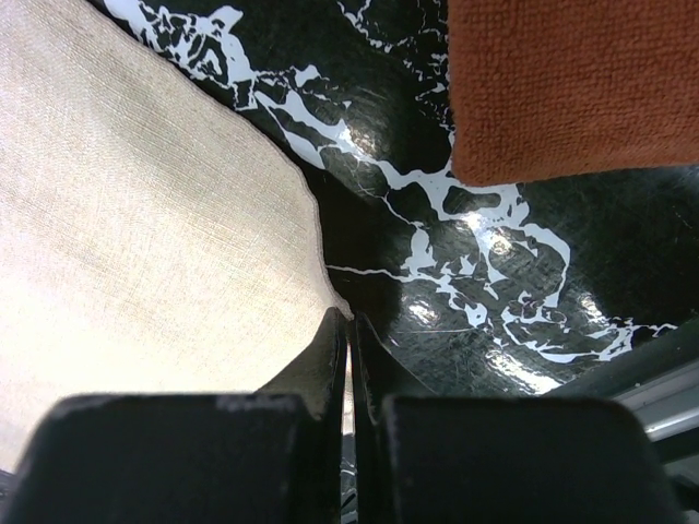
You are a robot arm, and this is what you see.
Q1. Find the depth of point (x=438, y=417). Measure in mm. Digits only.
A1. 33

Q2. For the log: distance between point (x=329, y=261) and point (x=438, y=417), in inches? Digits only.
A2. 5.3

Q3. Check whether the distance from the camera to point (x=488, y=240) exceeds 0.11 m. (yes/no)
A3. Yes

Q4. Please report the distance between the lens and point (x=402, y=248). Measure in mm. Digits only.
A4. 153

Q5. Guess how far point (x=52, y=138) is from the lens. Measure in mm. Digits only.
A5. 162

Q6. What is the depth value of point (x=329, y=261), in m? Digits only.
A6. 0.165

